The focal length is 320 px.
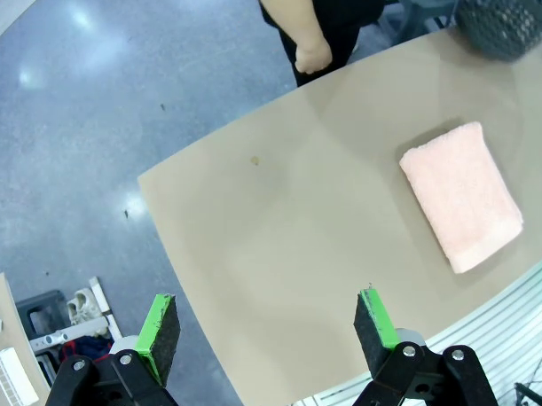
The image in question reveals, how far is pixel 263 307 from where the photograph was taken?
0.63m

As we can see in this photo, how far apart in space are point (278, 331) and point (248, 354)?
8.4 centimetres

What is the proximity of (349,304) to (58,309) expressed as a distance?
184.2 cm

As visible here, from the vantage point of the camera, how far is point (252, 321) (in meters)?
0.63

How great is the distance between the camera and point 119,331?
1.57 meters

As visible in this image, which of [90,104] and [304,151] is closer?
[304,151]

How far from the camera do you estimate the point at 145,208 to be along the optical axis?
1642 millimetres

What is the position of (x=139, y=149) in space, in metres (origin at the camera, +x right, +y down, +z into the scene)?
(-0.733, -0.303, 1.686)

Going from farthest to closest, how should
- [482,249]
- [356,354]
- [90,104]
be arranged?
1. [90,104]
2. [356,354]
3. [482,249]

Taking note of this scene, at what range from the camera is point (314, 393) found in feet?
1.95

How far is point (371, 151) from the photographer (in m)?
0.64

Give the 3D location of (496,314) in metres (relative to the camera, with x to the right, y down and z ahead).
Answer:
(0.611, 0.297, 0.684)

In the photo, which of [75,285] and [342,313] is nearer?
[342,313]

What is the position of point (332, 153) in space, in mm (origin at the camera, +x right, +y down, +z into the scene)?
(125, -101, 646)

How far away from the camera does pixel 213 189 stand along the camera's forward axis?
67.1 centimetres

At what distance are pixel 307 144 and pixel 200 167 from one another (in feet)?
0.76

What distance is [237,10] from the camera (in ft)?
5.60

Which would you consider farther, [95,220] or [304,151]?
[95,220]

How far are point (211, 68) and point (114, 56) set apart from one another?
73.2 cm

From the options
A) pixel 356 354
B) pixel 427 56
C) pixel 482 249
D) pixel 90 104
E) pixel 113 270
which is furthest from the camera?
pixel 90 104

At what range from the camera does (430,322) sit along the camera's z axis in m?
0.58

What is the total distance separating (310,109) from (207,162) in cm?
24.8

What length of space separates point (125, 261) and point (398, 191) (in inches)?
59.10
